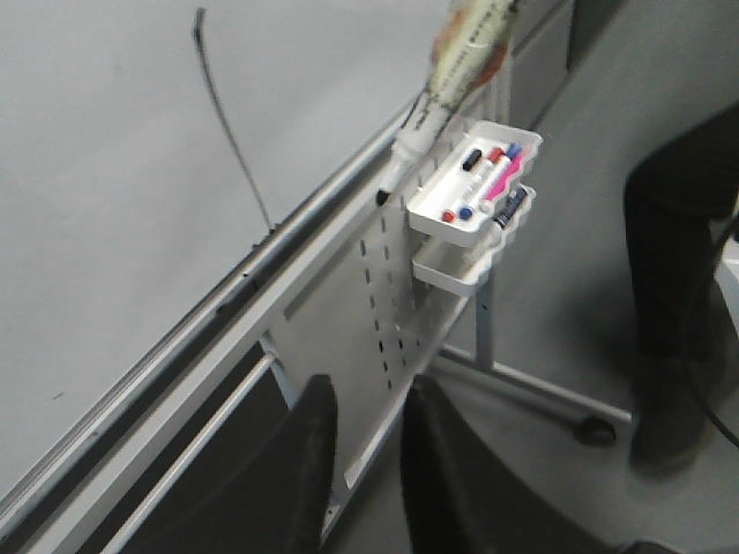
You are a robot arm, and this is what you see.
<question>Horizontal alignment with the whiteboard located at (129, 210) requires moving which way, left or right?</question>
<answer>left</answer>
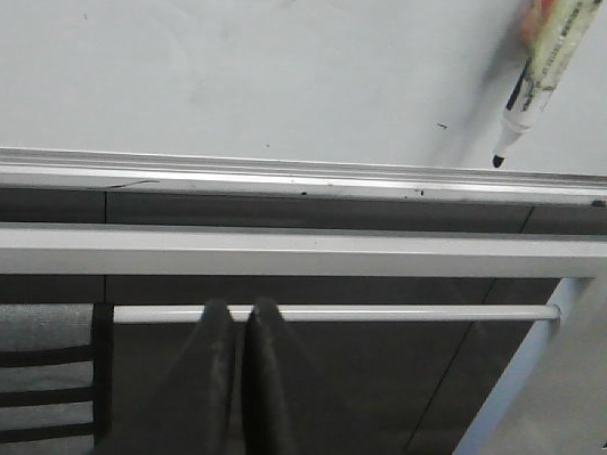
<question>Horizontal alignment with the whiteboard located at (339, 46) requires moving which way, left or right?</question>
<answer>right</answer>
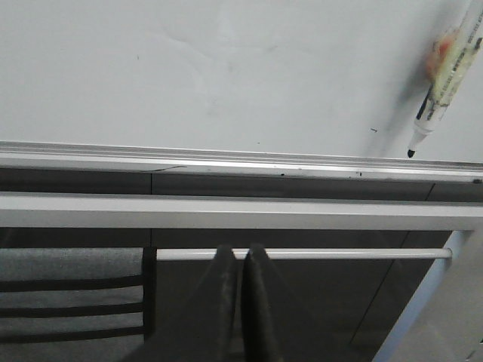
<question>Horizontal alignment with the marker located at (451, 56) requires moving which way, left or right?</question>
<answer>right</answer>
